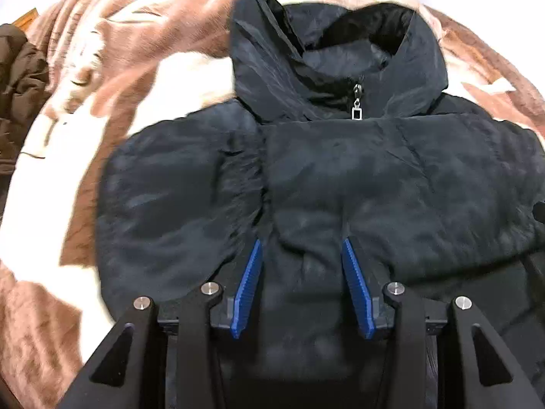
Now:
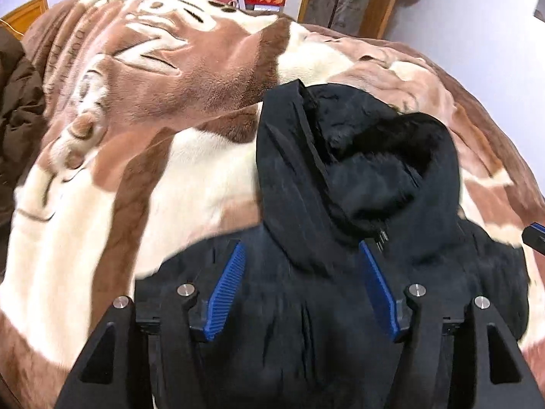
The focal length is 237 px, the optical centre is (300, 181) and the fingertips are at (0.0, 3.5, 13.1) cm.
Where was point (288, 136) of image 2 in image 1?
[255, 25]
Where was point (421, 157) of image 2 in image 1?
[394, 42]
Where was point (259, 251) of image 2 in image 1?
[229, 112]
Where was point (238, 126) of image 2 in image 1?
[219, 44]
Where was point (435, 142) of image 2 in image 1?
[405, 23]
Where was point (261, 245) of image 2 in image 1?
[232, 111]
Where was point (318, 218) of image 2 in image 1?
[288, 82]
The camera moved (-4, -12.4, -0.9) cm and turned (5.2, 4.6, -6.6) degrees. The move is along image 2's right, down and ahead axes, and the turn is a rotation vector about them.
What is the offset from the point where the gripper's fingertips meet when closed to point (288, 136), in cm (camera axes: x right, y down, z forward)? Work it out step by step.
Same point in image 1: (255, 25)
Lens distortion: too large to triangulate
Depth ~ 26.2 cm
Right of the camera = (x - centre x) * depth / focal length = (288 - 300) * 26.2 / 237 = -1.3 cm
Down from the camera = (y - centre y) * depth / focal length = (136 - 181) * 26.2 / 237 = -5.0 cm
Offset = (right, down, depth) - fingertips = (-1.3, -5.0, 26.2) - (0.0, 3.5, 13.1) = (-1.3, -8.5, 13.1) cm
Between the fingers? no
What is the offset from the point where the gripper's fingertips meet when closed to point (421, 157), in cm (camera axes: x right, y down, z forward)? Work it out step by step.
Same point in image 1: (394, 42)
Lens distortion: too large to triangulate
Depth ~ 30.5 cm
Right of the camera ~ 17.3 cm
Down from the camera ~ -3.5 cm
Offset = (right, down, depth) - fingertips = (17.3, -3.5, 30.5) - (0.0, 3.5, 13.1) = (17.3, -7.0, 17.4) cm
Between the fingers? no
